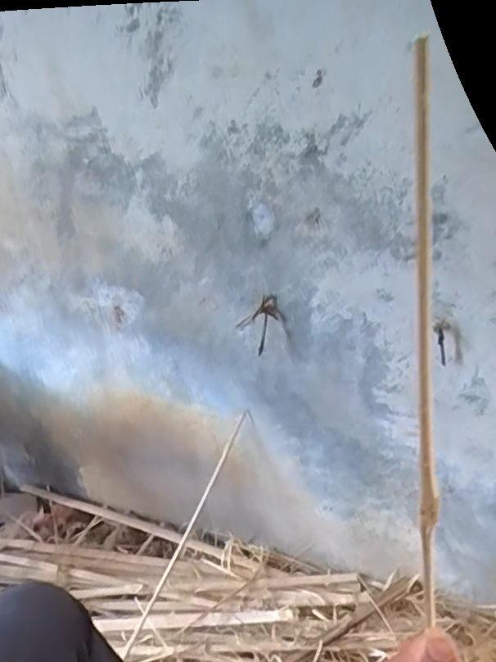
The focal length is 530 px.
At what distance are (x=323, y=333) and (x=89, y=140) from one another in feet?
1.510

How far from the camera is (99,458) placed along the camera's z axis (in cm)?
111.7

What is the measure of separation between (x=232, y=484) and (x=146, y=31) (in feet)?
2.413

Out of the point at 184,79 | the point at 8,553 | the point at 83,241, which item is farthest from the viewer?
the point at 8,553

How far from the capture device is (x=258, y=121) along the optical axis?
26.57 inches

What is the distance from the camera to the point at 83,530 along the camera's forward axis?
42.91 inches

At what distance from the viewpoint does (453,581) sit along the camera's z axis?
2.785ft

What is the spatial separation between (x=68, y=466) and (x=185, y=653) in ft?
1.611

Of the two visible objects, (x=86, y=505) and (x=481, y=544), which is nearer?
(x=481, y=544)

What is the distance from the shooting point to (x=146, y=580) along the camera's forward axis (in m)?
0.946

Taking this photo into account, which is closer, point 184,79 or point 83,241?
point 184,79

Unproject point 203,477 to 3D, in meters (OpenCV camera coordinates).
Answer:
(-0.084, 0.276, 0.994)

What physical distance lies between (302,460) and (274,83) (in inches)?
22.51

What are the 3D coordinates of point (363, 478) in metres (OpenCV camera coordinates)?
(0.187, 0.237, 0.849)

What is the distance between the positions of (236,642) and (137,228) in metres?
0.673

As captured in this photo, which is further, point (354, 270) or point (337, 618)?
point (337, 618)

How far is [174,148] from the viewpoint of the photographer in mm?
731

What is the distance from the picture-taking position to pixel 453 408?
0.722 m

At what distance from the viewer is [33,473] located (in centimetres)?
122.6

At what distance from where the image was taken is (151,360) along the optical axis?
930 mm

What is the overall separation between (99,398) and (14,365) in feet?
0.713

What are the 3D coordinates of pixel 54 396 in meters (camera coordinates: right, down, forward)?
(-0.402, 0.137, 1.093)

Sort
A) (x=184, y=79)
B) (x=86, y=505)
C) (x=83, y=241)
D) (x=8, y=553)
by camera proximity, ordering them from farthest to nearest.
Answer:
1. (x=86, y=505)
2. (x=8, y=553)
3. (x=83, y=241)
4. (x=184, y=79)
